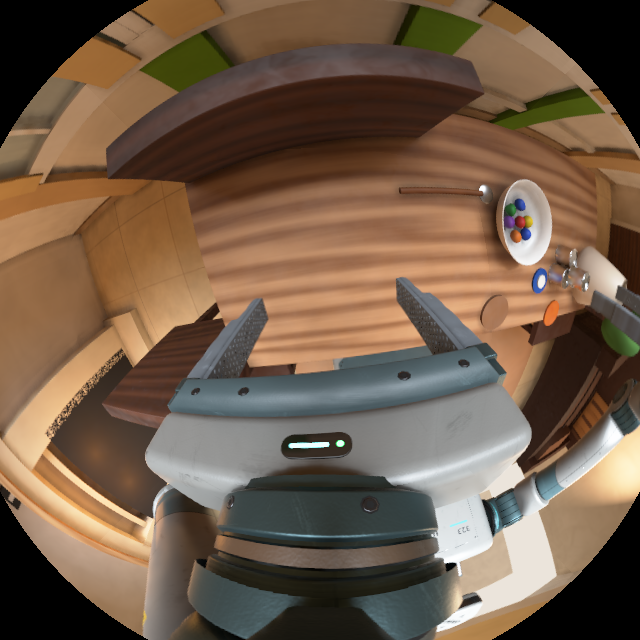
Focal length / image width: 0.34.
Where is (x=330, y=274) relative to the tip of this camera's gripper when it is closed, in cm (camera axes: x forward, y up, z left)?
(18.8, 6.3, -1.0)

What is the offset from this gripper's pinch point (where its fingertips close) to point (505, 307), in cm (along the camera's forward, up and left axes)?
(18.9, 1.0, -44.0)

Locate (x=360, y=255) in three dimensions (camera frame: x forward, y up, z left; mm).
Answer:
(376, 116, -73)

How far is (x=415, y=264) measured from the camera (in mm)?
377

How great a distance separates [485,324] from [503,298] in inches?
3.09

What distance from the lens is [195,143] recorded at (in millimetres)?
173

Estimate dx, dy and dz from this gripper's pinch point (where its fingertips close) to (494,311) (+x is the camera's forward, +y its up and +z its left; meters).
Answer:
(0.195, 0.000, -0.403)

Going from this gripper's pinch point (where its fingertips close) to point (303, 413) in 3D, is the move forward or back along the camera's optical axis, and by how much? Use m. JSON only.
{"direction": "back", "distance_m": 0.143}

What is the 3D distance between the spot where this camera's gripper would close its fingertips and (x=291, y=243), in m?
0.209

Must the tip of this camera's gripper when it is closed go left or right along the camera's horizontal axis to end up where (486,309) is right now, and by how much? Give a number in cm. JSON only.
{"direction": "right", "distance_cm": 37.3}

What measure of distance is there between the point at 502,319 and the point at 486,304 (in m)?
0.082

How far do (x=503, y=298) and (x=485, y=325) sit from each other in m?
0.080

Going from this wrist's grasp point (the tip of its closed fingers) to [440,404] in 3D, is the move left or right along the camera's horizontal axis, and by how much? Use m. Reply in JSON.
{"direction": "right", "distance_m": 0.026}

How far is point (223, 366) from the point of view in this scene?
123 millimetres

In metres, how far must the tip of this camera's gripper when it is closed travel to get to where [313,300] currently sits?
0.215

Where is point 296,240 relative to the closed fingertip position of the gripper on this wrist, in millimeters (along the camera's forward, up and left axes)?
(161, 120, 51)

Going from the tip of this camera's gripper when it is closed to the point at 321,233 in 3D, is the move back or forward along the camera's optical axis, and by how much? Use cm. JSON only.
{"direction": "forward", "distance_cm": 15.4}

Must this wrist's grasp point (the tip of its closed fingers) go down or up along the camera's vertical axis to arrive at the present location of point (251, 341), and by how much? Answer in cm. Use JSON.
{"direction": "down", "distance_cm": 3.8}

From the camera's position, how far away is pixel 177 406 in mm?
71

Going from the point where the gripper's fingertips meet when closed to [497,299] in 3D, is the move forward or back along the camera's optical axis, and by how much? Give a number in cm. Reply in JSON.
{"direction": "forward", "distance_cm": 18.1}
